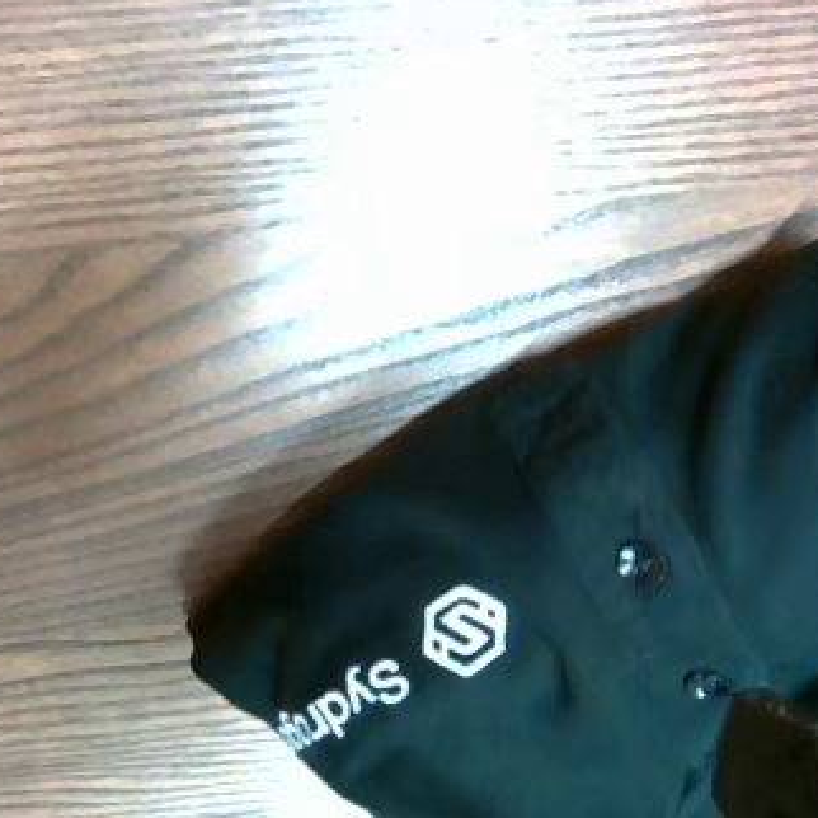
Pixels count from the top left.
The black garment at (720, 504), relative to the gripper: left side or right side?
right

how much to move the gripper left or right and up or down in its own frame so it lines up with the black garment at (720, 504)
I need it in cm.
right: 11.5, then down: 5.5

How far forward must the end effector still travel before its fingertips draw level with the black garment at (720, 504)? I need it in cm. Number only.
13.7

